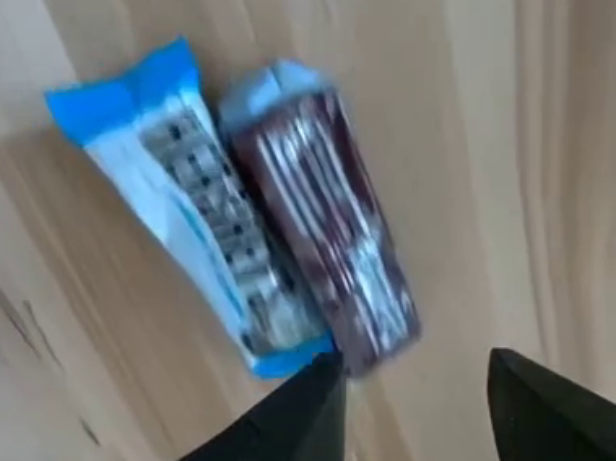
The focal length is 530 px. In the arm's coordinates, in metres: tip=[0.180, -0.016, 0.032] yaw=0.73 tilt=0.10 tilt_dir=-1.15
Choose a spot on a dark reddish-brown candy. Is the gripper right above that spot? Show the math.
Dark reddish-brown candy: pixel (330, 216)
Where the gripper would land: (417, 275)
Gap right in the picture ≈ -0.022 m
Gap up in the picture ≈ 0.022 m
Picture right, in the arm's axes = (cos(yaw), sin(yaw)) = (cos(0.73), sin(0.73)) = (0.745, 0.667)
Picture up, in the arm's axes = (-sin(yaw), cos(yaw)) = (-0.667, 0.745)
Move = gap right × picture right + gap up × picture up = -0.022 × (0.745, 0.667) + 0.022 × (-0.667, 0.745) = (-0.031, 0.002) m
Target = tip + move = (0.180, -0.016) + (-0.031, 0.002) = (0.149, -0.014) m
Distance to move = √((-0.031)² + 0.002²) = 0.031 m
Lined up (within 0.02 m)? 0.031 ≥ 0.02, so no
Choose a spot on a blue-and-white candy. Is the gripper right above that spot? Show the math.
Blue-and-white candy: pixel (210, 216)
Where the gripper would land: (417, 275)
Gap right in the picture ≈ -0.051 m
Gap up in the picture ≈ 0.022 m
Picture right, in the arm's axes = (cos(yaw), sin(yaw)) = (cos(0.73), sin(0.73)) = (0.745, 0.667)
Picture up, in the arm's axes = (-sin(yaw), cos(yaw)) = (-0.667, 0.745)
Move = gap right × picture right + gap up × picture up = -0.051 × (0.745, 0.667) + 0.022 × (-0.667, 0.745) = (-0.053, -0.018) m
Target = tip + move = (0.180, -0.016) + (-0.053, -0.018) = (0.127, -0.034) m
Distance to move = √((-0.053)² + (-0.018)²) = 0.056 m
Lined up (within 0.02 m)? 0.056 ≥ 0.02, so no
